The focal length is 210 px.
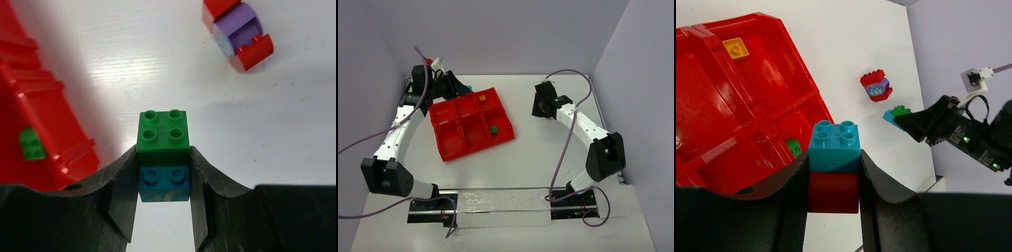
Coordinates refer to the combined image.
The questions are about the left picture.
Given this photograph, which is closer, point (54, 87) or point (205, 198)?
point (205, 198)

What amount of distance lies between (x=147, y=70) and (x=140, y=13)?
6.7 cm

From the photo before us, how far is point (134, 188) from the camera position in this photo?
119 millimetres

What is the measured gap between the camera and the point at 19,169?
282 millimetres

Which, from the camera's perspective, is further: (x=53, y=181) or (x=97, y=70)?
(x=53, y=181)

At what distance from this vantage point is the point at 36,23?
10.53 inches

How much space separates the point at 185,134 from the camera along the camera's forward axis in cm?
13.5

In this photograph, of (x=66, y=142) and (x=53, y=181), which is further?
(x=53, y=181)

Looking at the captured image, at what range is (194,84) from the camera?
10.11 inches

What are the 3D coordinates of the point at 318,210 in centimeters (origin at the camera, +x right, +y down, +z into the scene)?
(2.2, 1.3, 3.1)

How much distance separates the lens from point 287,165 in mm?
263

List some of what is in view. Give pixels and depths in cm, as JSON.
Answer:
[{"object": "white table", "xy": [131, 68], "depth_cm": 26.3}, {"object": "green brick", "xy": [163, 131], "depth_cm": 13.8}]

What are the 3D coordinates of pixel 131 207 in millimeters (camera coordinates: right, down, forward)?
(-22, 46, 113)

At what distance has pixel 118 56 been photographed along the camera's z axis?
0.262 m

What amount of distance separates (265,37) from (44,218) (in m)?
0.202

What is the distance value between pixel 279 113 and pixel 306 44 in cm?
8.2

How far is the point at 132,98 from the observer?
27.2 cm

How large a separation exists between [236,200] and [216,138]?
0.229 m
